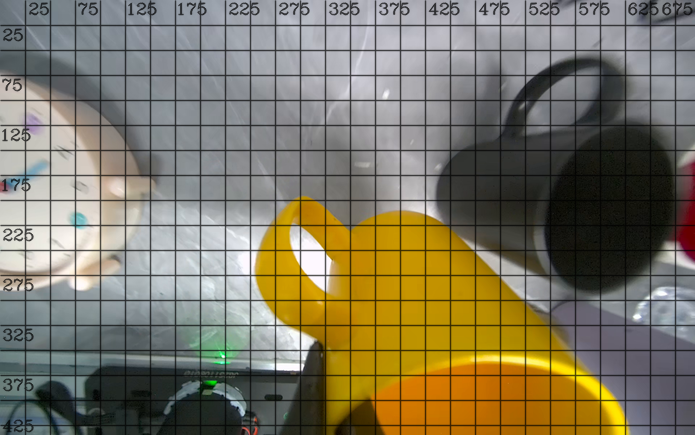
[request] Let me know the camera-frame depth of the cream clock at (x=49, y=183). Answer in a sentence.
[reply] It's roughly 6.0 inches from the lens.
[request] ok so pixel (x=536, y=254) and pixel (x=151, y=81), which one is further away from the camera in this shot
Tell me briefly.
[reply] pixel (x=151, y=81)
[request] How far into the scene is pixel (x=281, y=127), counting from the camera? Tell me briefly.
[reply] Roughly 7.4 inches from the viewpoint.
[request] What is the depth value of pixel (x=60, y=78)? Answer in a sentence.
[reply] It's roughly 6.6 inches from the lens.
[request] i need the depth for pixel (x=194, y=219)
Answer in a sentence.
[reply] It's roughly 7.7 inches from the lens.
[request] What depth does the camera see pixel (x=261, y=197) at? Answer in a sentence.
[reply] I'd estimate 7.7 inches.
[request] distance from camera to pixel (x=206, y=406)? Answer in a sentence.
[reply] The camera is 7.9 inches from pixel (x=206, y=406).
